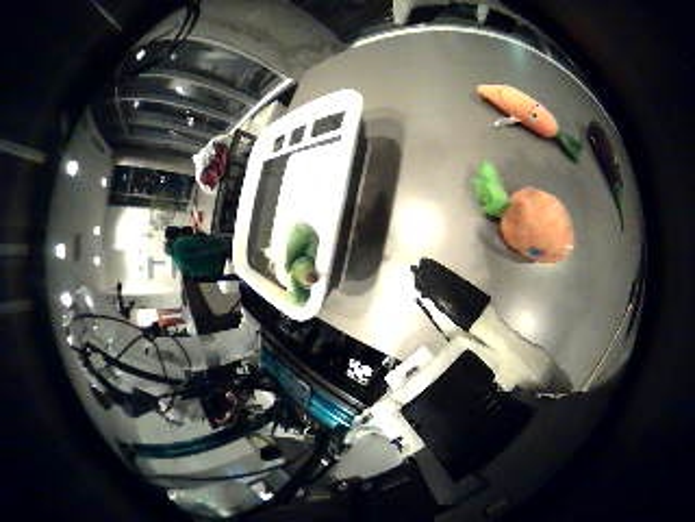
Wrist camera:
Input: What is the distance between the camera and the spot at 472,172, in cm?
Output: ~19.7 cm
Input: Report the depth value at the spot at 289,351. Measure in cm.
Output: ~35.2 cm
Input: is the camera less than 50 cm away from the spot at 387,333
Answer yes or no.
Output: yes
